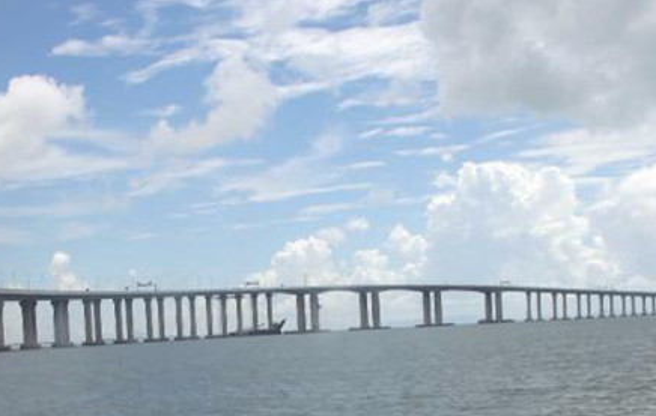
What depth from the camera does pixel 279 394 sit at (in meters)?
45.4

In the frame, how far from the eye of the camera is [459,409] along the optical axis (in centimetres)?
3402

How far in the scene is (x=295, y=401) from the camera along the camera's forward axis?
40.3 m

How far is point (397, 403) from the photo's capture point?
3777 centimetres

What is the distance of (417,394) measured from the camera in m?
42.1

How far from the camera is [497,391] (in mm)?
41838
